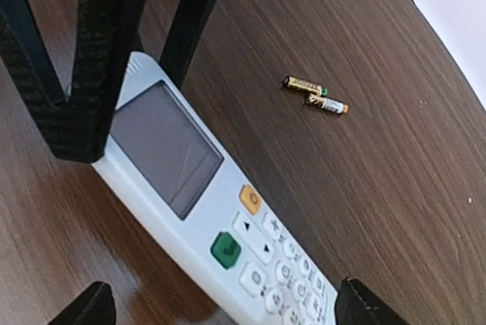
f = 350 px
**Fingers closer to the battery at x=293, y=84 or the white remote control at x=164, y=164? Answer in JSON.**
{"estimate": "white remote control"}

